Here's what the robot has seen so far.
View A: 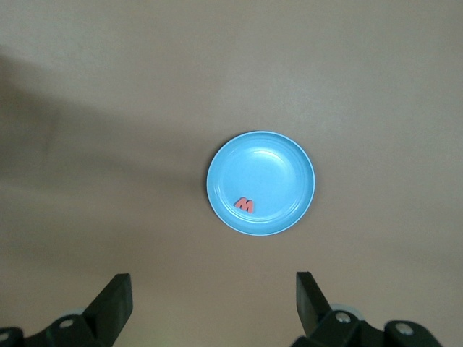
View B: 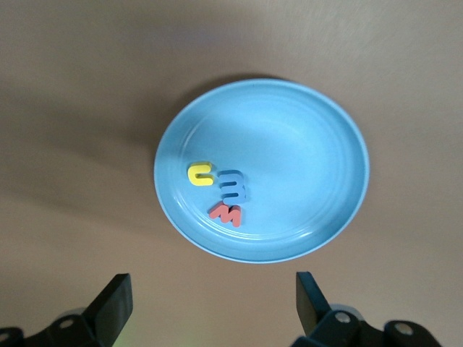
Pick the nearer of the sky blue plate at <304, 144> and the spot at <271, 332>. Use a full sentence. Comparing how far the sky blue plate at <304, 144> and the spot at <271, 332> are from the camera, the nearer is the sky blue plate at <304, 144>.
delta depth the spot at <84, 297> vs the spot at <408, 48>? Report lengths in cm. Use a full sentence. Depth-wise, the spot at <84, 297> exceeds the spot at <408, 48> by 17.3 cm.
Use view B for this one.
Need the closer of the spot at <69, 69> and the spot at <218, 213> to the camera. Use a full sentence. In the depth comparison of the spot at <69, 69> and the spot at <218, 213>, the closer one is the spot at <69, 69>.
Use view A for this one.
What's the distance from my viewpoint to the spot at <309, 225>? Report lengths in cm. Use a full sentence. The camera depth at the spot at <309, 225> is 54.9 cm.
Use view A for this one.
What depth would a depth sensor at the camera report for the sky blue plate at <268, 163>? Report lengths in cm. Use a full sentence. Looking through the camera, the sky blue plate at <268, 163> is about 52.1 cm away.
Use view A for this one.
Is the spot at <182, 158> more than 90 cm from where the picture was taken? no
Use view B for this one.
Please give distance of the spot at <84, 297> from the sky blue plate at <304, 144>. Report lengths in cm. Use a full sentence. The actual distance between the spot at <84, 297> and the sky blue plate at <304, 144> is close to 36.8 cm.
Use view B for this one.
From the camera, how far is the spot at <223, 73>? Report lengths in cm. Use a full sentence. The camera's distance to the spot at <223, 73> comes out to 23.7 cm.
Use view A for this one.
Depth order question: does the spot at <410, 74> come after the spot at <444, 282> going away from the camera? no
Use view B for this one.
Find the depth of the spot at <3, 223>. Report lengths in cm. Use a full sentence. The spot at <3, 223> has a depth from the camera of 33.2 cm.
